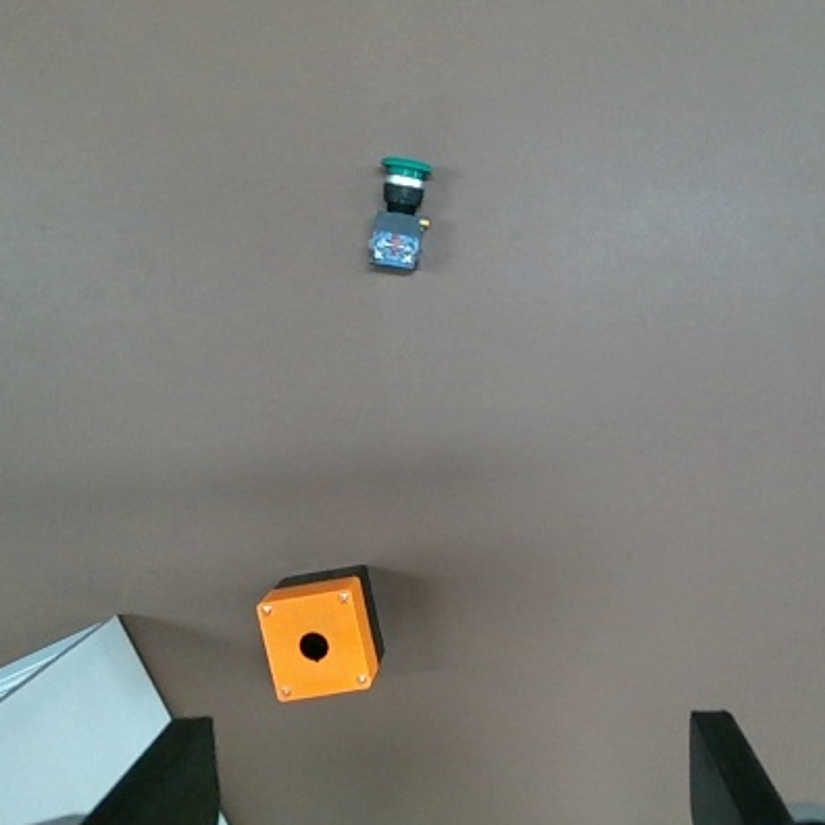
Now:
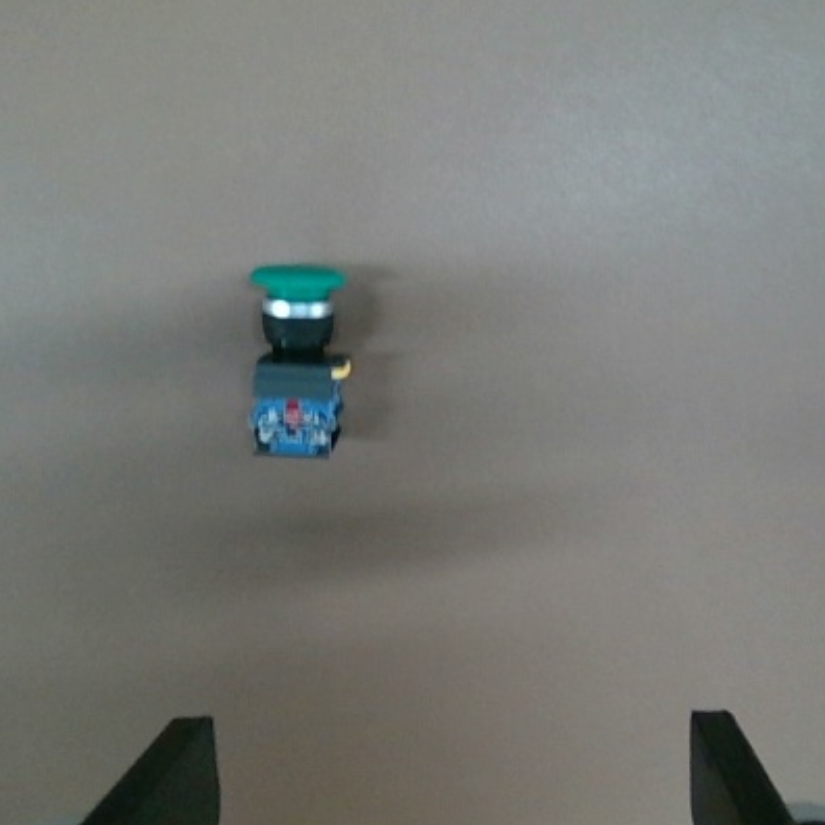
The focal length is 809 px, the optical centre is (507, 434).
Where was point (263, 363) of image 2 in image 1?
[381, 212]
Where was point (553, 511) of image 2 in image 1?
[541, 329]
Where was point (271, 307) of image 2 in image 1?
[391, 178]
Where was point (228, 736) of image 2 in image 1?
[318, 462]
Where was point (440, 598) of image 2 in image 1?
[465, 380]
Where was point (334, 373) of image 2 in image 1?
[421, 222]
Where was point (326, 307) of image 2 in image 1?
[421, 183]
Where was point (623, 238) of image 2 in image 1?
[597, 165]
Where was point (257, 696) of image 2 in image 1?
[341, 436]
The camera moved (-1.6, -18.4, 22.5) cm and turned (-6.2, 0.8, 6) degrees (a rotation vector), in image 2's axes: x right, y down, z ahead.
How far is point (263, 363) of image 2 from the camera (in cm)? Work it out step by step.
Same point in image 1: (381, 212)
Lens distortion: small
With the camera's turn undone = (381, 212) rotated by (6.2, -0.8, -6) degrees = (337, 130)
Parallax in y = 130 − 363 = -233 px
Pixels from centre = 130 − 434 = -304 px
Depth = (focal length × move down − pixels from centre × move ahead) ÷ parallax = (809 × (-18.4) − (-304) × 22.5) ÷ (-233) = (-14885.6 − (-6840)) ÷ (-233) = -8045.6 ÷ (-233) = 34.5 cm
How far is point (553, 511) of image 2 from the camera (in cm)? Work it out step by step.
Same point in image 1: (541, 329)
Lens distortion: small
With the camera's turn undone = (541, 329) rotated by (6.2, -0.8, -6) degrees = (514, 236)
Parallax in y = 236 − 511 = -275 px
Pixels from centre = 236 − 434 = -198 px
Depth = (focal length × move down − pixels from centre × move ahead) ÷ parallax = (809 × (-18.4) − (-198) × 22.5) ÷ (-275) = (-14885.6 − (-4455)) ÷ (-275) = -10430.6 ÷ (-275) = 37.9 cm
